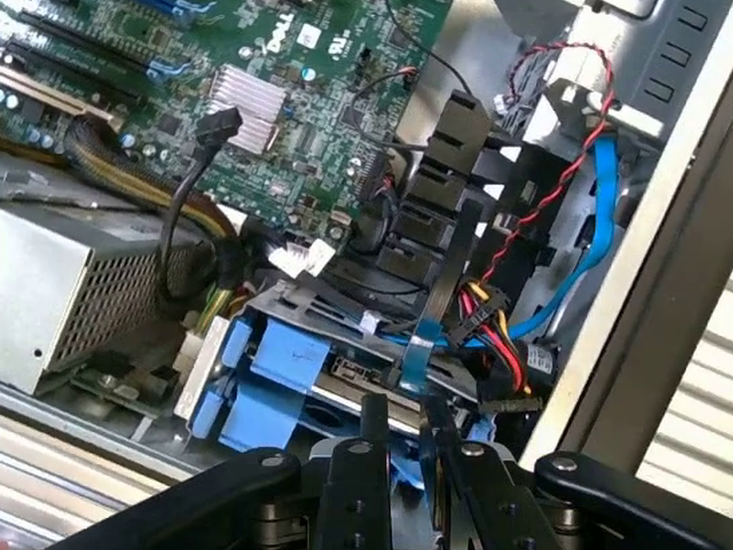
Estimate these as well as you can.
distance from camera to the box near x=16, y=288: 19.8 cm
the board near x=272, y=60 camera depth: 33.7 cm
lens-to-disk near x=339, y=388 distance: 21.7 cm
